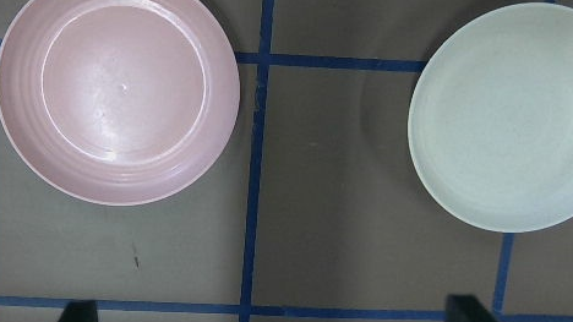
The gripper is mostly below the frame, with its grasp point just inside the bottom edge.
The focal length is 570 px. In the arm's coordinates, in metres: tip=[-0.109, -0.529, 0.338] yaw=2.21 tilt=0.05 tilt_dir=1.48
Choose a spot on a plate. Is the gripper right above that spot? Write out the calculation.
Plate: pixel (509, 116)
Going straight down, the gripper lands at: (227, 119)
Gap right in the picture: about 0.251 m
Gap up in the picture: about -0.005 m
Picture right, in the arm's axes = (cos(yaw), sin(yaw)) = (cos(2.21), sin(2.21)) = (-0.597, 0.803)
Picture up, in the arm's axes = (-sin(yaw), cos(yaw)) = (-0.803, -0.597)
Move = gap right * picture right + gap up * picture up = 0.251 * (-0.597, 0.803) + (-0.005) * (-0.803, -0.597) = (-0.146, 0.205) m
Target = tip + move = (-0.109, -0.529) + (-0.146, 0.205) = (-0.255, -0.324) m
Length of the move = sqrt((-0.146)^2 + 0.205^2) = 0.252 m
Lined up (within 0.02 m)? 0.252 >= 0.02, so no
